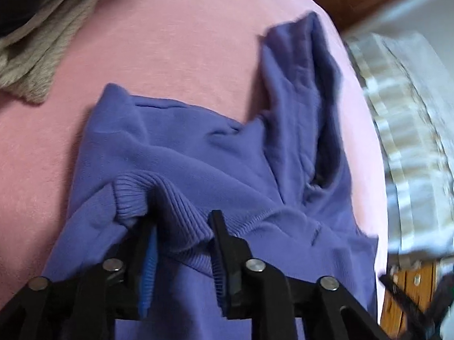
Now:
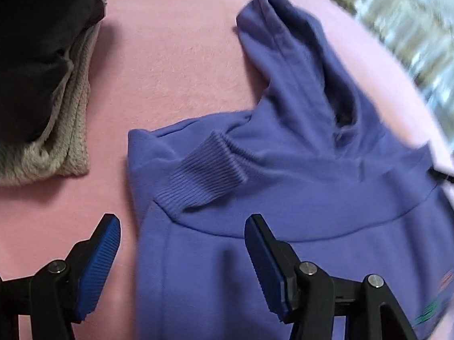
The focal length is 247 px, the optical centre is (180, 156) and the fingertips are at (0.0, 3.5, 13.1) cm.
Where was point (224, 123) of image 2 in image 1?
[210, 123]
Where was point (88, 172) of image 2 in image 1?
[41, 104]
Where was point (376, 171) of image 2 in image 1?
[328, 242]
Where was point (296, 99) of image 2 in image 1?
[289, 138]
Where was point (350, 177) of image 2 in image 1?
[305, 238]
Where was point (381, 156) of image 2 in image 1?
[334, 229]
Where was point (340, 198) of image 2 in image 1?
[293, 256]
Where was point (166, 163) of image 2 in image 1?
[133, 144]
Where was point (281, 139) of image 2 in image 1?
[258, 170]
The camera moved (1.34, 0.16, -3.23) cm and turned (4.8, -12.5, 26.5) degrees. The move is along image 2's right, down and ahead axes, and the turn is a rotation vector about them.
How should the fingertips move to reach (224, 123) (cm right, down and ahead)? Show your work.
In image 1: (210, 123)
Lens distortion: small
Corrected for the turn = (210, 123) rotated by (-4.8, 12.5, -26.5) degrees = (250, 119)
Shift in x = 250 − 224 = 26 px
Pixels from centre = 250 − 180 = 70 px
Depth = (focal length × move right − pixels from centre × move ahead) / shift = (247 × 1.34 − 70 × (-3.23)) / 26 = (330.98 − (-226.1)) / 26 = 557.08 / 26 = 21.4 cm
Right of the camera ≈ 3.9 cm
Down from the camera ≈ -3.0 cm
Offset = (right, down, depth) − fingertips = (3.9, -3.0, 21.4) − (0.0, 3.5, 13.1) = (3.9, -6.5, 8.3) cm
Between the fingers? no
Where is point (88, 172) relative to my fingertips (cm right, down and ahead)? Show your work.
In image 1: (41, 104)
Lens distortion: too large to triangulate
Estimated depth ≈ 17.7 cm
Right of the camera ≈ -6.9 cm
Down from the camera ≈ 1.2 cm
Offset = (right, down, depth) − fingertips = (-6.9, 1.2, 17.7) − (0.0, 3.5, 13.1) = (-6.9, -2.3, 4.6) cm
Between the fingers? no
